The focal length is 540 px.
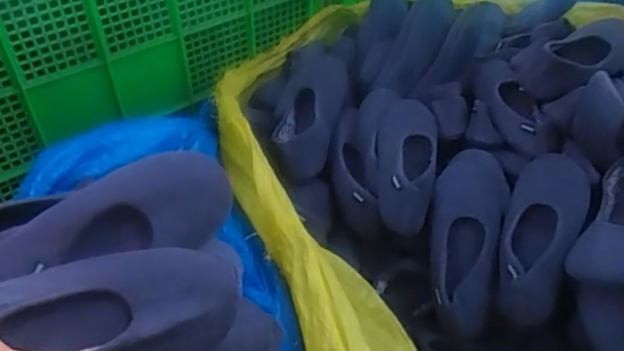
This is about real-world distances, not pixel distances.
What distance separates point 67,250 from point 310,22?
0.86 metres

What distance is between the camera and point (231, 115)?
90.2cm

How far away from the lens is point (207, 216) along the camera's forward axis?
529 mm

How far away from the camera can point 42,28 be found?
85.4 centimetres

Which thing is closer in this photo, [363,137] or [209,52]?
[363,137]

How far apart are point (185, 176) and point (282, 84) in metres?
0.71

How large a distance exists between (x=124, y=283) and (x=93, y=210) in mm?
85

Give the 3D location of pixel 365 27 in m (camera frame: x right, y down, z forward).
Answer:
(0.114, -0.319, 1.165)

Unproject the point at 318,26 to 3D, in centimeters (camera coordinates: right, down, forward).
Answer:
(1.4, -34.0, 123.6)

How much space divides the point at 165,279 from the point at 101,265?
0.06 meters

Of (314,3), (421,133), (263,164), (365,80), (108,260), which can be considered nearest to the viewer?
(108,260)

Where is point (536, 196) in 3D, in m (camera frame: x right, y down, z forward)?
(0.341, 0.033, 0.822)

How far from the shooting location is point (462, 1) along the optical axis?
1.25m

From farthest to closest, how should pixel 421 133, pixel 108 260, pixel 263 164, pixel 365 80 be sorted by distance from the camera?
pixel 365 80, pixel 421 133, pixel 263 164, pixel 108 260

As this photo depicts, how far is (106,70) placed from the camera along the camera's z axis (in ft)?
3.18

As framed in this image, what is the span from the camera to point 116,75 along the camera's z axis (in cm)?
99.2

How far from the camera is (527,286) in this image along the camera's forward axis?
0.74 m

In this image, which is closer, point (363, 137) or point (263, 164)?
point (263, 164)

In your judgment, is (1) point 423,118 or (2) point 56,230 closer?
(2) point 56,230

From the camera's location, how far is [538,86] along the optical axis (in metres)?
0.93

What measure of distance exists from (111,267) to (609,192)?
705 millimetres

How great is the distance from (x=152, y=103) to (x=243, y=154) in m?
0.31

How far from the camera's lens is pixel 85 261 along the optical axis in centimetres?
47.9
